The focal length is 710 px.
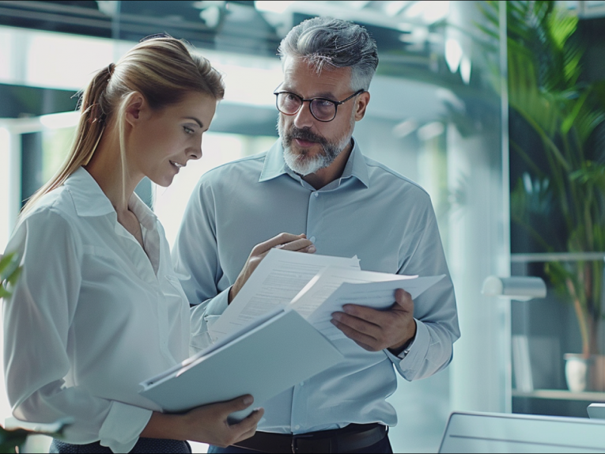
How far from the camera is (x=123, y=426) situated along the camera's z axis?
3.71 ft

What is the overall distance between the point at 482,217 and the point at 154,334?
10.2ft

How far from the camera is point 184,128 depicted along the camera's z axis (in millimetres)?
1377

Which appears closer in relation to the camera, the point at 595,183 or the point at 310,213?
the point at 310,213

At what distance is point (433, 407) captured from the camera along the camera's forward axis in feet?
13.1

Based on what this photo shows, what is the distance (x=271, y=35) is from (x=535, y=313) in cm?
204

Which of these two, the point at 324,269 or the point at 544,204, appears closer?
the point at 324,269

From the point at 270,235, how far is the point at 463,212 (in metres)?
2.48

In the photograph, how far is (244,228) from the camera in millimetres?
1809

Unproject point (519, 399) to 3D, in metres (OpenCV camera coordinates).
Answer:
(1.17, 0.93, 3.81)

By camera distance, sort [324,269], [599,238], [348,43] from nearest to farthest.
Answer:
[324,269], [348,43], [599,238]

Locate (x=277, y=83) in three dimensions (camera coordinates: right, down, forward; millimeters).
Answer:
(-132, -751, 3720)

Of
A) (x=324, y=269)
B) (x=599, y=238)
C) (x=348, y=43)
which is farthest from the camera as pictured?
(x=599, y=238)

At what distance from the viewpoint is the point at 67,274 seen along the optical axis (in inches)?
45.0

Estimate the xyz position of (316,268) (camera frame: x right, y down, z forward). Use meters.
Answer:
(0.03, 0.08, 1.29)

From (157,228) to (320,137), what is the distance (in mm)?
506

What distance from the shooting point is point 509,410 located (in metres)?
3.83

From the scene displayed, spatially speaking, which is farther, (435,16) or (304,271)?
(435,16)

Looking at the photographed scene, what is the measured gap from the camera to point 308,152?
1.79 metres

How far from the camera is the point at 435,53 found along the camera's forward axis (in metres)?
4.04

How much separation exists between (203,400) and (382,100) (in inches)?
120

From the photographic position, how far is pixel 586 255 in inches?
143

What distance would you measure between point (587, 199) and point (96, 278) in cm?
304
